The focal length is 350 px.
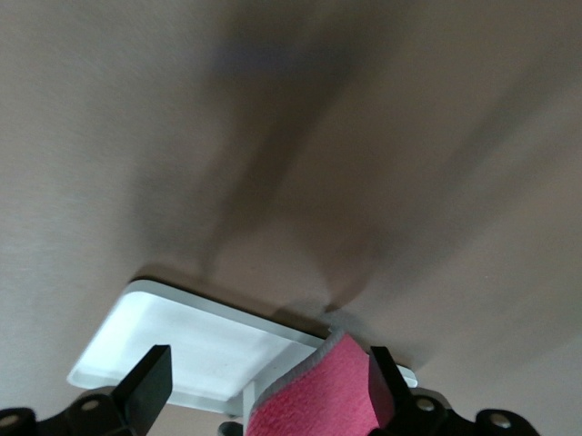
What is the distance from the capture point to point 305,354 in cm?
24.4

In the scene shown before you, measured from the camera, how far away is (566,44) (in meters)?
0.14

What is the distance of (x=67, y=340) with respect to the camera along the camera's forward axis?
210mm

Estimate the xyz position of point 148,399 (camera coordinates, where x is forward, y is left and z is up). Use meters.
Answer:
(0.128, 0.053, -0.065)

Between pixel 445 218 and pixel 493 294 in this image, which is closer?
pixel 445 218

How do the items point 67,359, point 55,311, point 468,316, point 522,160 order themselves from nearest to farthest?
point 522,160 < point 55,311 < point 67,359 < point 468,316

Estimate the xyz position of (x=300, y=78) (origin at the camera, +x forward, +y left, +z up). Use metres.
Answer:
(0.133, -0.003, 0.054)

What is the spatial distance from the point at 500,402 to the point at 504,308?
18.4 centimetres

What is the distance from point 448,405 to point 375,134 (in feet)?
0.34

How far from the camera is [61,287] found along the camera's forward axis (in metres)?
0.18

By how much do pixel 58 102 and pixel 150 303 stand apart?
10.9cm

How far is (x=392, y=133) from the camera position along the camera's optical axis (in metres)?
0.15

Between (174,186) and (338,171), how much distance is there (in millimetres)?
74

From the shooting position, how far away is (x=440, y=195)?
178 mm

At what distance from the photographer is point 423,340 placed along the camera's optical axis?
0.27 meters

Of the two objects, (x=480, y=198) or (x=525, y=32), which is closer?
(x=525, y=32)

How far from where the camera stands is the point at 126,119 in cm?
13.4
